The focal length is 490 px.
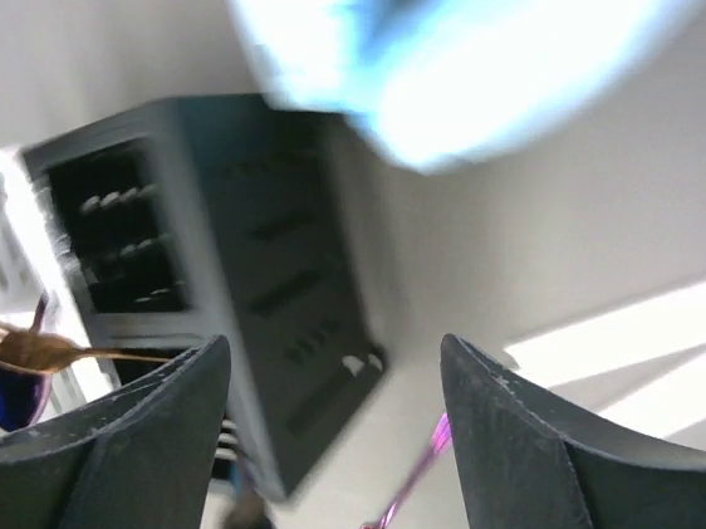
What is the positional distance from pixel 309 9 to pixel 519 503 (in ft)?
0.609

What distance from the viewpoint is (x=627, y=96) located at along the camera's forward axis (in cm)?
22.9

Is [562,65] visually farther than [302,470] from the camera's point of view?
No

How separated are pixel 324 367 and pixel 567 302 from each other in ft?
0.451

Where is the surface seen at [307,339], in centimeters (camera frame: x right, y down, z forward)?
(-2.4, 3.9, 25.2)

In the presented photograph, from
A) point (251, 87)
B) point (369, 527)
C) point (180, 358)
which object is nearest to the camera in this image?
point (180, 358)

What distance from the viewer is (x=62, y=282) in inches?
9.84

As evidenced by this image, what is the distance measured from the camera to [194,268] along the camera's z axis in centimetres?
20.5

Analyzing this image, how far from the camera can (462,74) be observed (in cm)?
17.5

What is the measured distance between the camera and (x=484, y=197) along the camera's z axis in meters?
0.272

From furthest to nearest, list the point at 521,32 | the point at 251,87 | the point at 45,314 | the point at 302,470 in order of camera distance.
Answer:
the point at 251,87 > the point at 45,314 > the point at 302,470 > the point at 521,32

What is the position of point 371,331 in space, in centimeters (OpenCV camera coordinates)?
(1.2, 4.5, 33.3)

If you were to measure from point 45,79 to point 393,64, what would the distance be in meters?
0.341

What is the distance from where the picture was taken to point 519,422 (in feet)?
0.273

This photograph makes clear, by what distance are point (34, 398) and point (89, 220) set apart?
0.299 ft

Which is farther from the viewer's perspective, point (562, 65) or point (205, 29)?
point (205, 29)

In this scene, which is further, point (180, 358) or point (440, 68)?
point (440, 68)

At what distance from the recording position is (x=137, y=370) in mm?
264

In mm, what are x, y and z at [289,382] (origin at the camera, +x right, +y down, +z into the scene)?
(-31, 57, 235)

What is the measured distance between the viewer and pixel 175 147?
0.189 m

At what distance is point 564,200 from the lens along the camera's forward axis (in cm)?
25.5

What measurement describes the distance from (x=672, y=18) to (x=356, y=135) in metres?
0.160

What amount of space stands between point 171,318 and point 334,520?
0.921 feet
